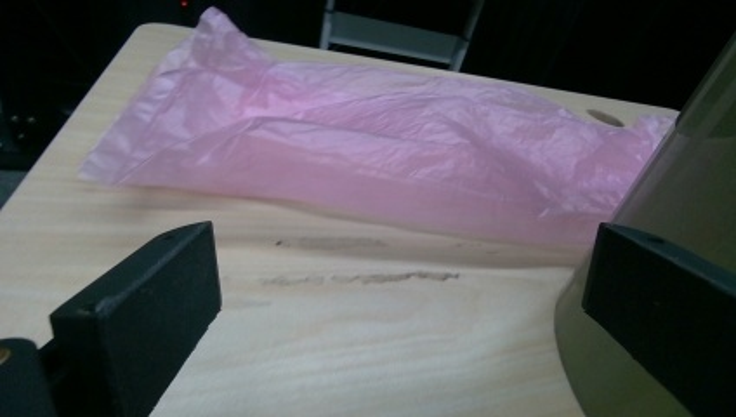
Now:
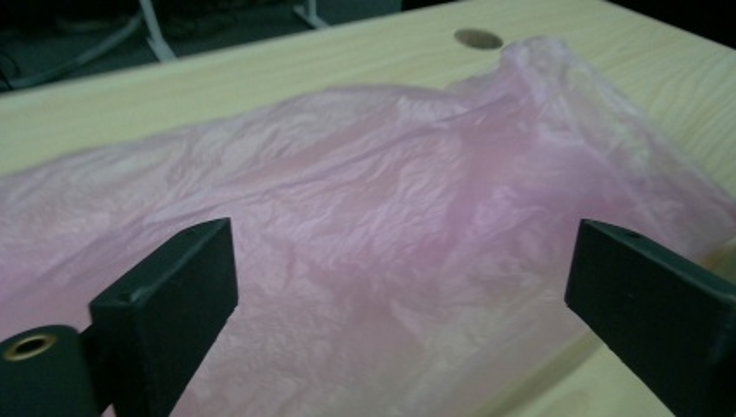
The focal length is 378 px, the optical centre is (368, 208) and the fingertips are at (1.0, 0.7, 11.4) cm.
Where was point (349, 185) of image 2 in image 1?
[528, 120]
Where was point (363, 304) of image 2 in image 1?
[516, 174]
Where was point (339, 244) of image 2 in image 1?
[514, 143]
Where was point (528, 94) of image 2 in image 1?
[650, 140]
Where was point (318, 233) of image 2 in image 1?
[505, 133]
